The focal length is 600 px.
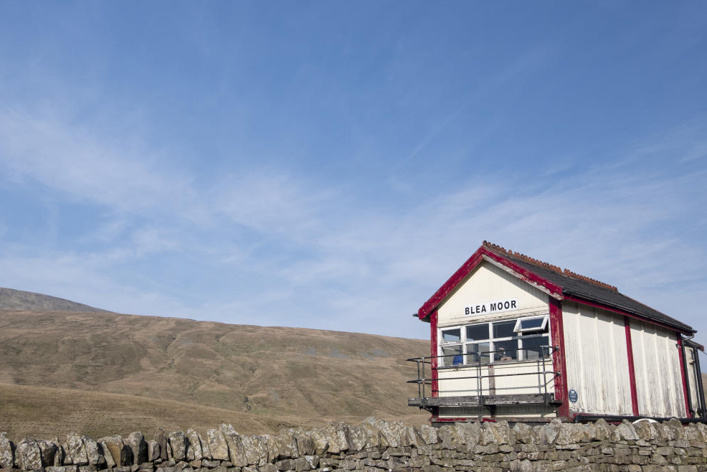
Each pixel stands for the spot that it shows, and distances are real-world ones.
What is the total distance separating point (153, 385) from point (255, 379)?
10900mm

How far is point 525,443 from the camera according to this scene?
10884 millimetres

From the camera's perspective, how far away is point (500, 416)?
59.1 ft

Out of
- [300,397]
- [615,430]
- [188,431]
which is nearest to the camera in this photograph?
[188,431]

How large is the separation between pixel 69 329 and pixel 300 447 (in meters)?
76.0

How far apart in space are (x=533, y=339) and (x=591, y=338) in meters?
1.83

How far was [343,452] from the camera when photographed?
8.89 metres

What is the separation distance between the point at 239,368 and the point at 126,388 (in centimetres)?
1582

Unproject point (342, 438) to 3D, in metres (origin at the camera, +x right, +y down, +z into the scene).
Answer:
(-0.17, 3.03, 8.90)

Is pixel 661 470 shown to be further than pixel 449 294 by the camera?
No

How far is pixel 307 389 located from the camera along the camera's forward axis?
182ft

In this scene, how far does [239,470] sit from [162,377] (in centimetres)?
5017

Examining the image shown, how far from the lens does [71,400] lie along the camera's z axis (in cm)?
2743

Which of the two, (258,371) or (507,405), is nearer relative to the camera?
(507,405)

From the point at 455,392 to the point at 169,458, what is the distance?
42.6 feet

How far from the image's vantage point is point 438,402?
61.6 feet

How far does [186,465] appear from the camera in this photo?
7491mm

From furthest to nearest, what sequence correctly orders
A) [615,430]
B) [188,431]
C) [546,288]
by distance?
[546,288]
[615,430]
[188,431]

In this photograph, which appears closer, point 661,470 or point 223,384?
point 661,470

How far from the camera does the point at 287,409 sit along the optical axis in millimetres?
48006

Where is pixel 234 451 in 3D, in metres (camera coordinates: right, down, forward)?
(-1.59, 2.89, 7.88)

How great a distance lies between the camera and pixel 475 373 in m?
18.7

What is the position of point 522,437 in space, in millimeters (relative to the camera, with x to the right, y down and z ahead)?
(3019, 3629, 10877)
